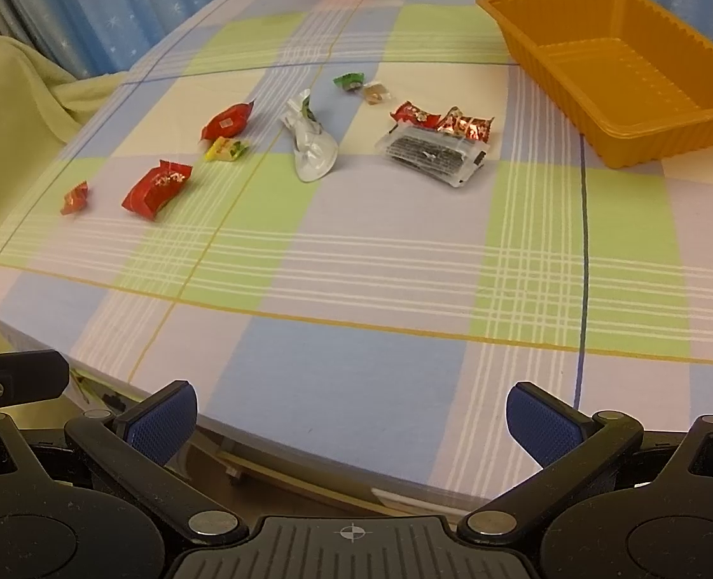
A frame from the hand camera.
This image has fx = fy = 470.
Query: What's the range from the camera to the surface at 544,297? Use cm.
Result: About 29.5 centimeters from the camera.
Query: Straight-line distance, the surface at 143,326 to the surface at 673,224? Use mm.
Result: Best guess: 416 millimeters.
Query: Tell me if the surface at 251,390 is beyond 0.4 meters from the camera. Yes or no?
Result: no
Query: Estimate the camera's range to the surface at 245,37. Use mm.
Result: It's about 633 millimeters away.
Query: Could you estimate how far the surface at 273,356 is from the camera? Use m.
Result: Close to 0.309 meters.
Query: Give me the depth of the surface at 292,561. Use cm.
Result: Maybe 5.1 centimeters.
